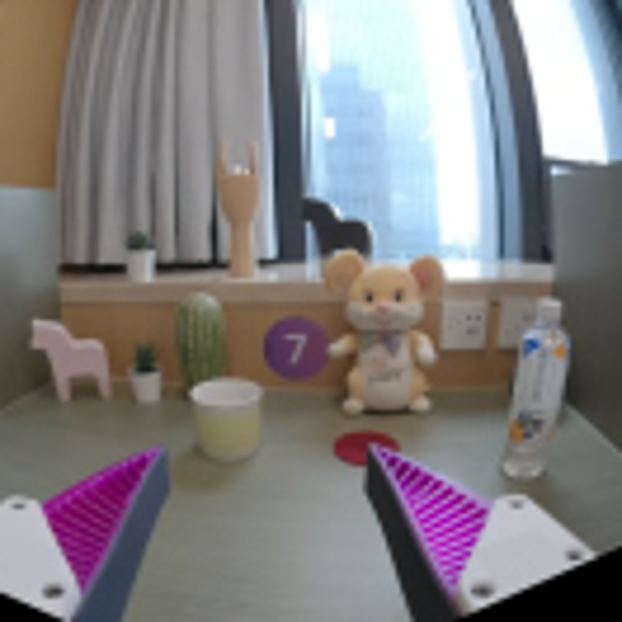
The distance from the camera to the white cup near column 228, row 421 is 19.1 inches.
The camera's distance to the purple round sign near column 299, row 351 is greater than its distance to the desk near column 261, row 558 by 16.1 inches.
Looking through the camera, the white animal figurine near column 73, row 360 is about 25.2 inches away.
The distance between the lens and the plush bear near column 384, row 332 is 24.9 inches.
From the lens, pixel column 369, row 313 is about 24.2 inches away.
